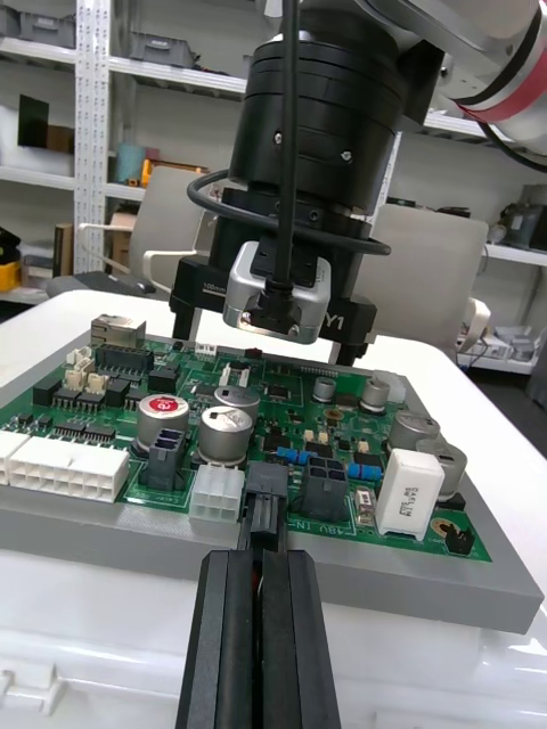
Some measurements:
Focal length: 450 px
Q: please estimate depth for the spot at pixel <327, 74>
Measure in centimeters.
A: 20.3
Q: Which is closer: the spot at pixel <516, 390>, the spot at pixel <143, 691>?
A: spot at pixel <143, 691>
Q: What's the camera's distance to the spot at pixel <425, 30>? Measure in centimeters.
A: 20.5
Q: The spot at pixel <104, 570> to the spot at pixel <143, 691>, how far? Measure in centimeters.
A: 4.0
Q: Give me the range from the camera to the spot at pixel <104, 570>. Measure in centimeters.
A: 12.7
